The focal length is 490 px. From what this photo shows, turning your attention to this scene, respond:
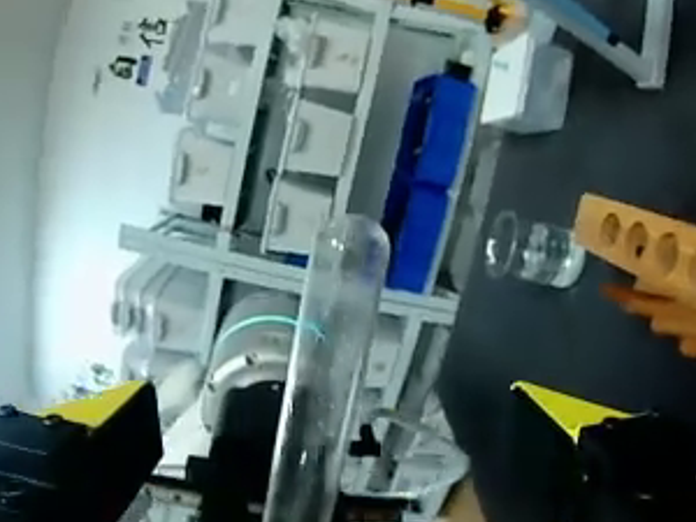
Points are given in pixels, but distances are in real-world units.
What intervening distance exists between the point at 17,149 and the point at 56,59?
21.80 inches

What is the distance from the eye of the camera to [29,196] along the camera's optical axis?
7.664ft

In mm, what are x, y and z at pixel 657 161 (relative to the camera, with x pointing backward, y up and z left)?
(-336, 75, -254)

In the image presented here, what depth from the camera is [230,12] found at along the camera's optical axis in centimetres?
167.5

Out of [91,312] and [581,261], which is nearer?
[581,261]

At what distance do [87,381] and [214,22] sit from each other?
2262 mm

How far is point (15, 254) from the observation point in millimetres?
2323

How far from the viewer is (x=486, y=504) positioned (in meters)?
0.505

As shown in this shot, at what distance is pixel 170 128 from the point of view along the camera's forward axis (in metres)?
2.303

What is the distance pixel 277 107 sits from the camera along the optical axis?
2.168m

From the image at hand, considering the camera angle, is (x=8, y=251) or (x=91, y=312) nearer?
(x=8, y=251)

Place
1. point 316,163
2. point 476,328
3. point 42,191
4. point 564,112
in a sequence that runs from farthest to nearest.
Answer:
point 42,191
point 316,163
point 476,328
point 564,112

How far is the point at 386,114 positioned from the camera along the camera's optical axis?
2319 mm

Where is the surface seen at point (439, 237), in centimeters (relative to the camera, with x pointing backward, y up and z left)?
(-188.0, 8.8, -35.6)

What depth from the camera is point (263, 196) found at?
2.298 m

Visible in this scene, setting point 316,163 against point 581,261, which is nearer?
point 581,261

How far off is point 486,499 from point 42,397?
3204 millimetres

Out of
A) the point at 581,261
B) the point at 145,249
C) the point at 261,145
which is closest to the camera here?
the point at 581,261

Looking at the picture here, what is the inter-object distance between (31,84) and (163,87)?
0.756m

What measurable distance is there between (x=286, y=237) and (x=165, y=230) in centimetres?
65.6

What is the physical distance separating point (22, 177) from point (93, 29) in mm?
906

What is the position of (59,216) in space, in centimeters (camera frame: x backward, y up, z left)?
(-242.2, 22.0, 163.3)

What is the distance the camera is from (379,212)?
2443 millimetres
